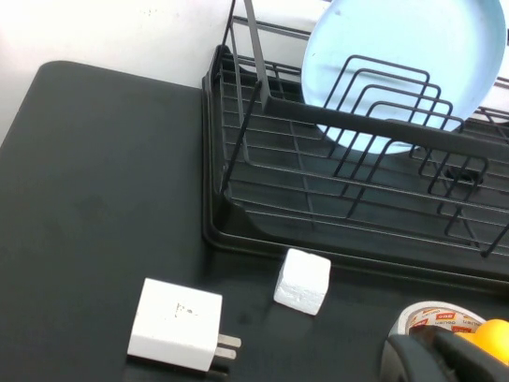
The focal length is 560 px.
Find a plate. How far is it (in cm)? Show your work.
Position in the image: (454, 39)
Edges: (303, 65), (500, 65)
Size in the image = 500 - 303 = 197 px
Physical size: about 18.9 cm
Depth = focal length * physical size / size in the image = 560 * 18.9 / 197 = 53.7 cm
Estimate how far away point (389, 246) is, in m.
0.492
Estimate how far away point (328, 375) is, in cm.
38.7
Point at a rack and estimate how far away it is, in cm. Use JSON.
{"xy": [422, 211], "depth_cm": 56.0}
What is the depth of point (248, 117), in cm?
43.0
